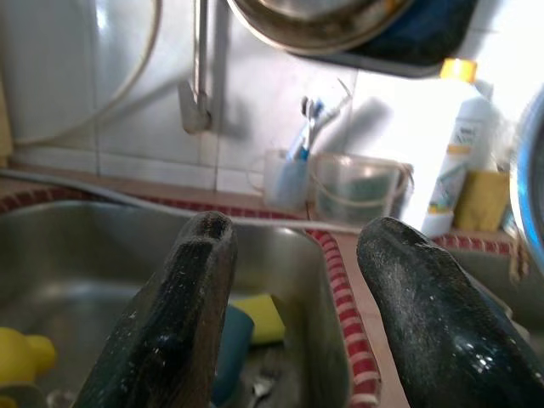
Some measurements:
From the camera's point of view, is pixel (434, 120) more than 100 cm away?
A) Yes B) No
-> B
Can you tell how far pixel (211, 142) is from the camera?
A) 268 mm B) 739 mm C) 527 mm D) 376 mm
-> C
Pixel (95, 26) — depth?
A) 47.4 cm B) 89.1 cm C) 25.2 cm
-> A
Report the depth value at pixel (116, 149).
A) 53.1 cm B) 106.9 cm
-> A
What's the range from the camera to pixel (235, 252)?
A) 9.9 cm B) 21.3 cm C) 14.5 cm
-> A
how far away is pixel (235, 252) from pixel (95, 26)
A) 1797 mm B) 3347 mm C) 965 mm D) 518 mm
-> D
